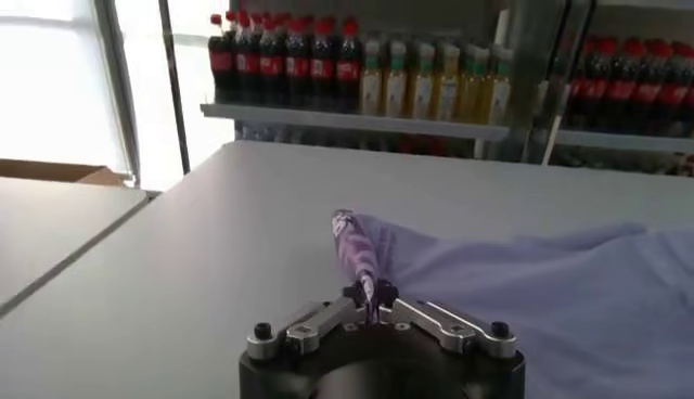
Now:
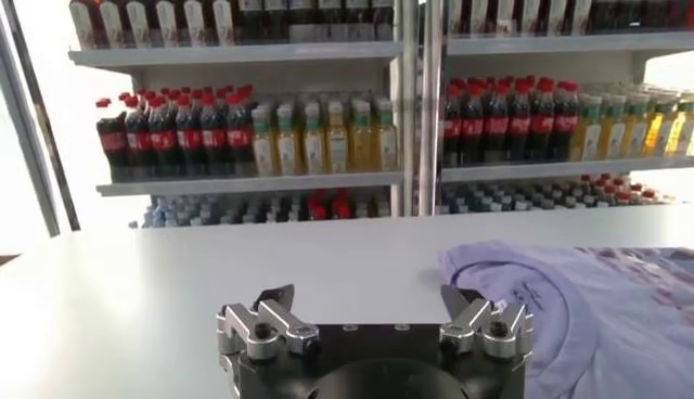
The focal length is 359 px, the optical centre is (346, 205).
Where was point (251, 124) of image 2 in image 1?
[362, 58]
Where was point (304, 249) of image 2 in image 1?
[492, 185]
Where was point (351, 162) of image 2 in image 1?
[458, 111]
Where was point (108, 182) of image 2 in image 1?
[211, 102]
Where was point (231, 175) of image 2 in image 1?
[335, 109]
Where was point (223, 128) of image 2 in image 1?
[334, 59]
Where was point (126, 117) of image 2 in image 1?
[237, 37]
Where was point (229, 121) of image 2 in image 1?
[341, 53]
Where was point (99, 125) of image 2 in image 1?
[211, 42]
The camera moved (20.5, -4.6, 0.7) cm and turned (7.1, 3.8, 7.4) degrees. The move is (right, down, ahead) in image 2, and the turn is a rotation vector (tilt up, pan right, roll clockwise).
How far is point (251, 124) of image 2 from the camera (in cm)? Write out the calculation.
Match in image 1: (362, 58)
Lens distortion: small
Corrected for the turn = (362, 58) rotated by (-7.1, -3.8, -7.4) degrees = (323, 108)
Disparity in x = 323 - 251 = 72 px
Pixels from centre = 323 - 346 = -23 px
Depth = (focal length * move right - pixels from centre * move ahead) / disparity = (359 * 20.5 - (-23) * 0.7) / 72 = (7359.5 - (-16.1)) / 72 = 7375.6 / 72 = 102.4 cm
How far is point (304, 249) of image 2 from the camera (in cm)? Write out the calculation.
Match in image 1: (492, 185)
Lens distortion: small
Corrected for the turn = (492, 185) rotated by (-7.1, -3.8, -7.4) degrees = (464, 213)
Disparity in x = 464 - 304 = 160 px
Pixels from centre = 464 - 346 = 118 px
Depth = (focal length * move right - pixels from centre * move ahead) / disparity = (359 * 20.5 - 118 * 0.7) / 160 = (7359.5 - 82.6) / 160 = 7276.9 / 160 = 45.5 cm
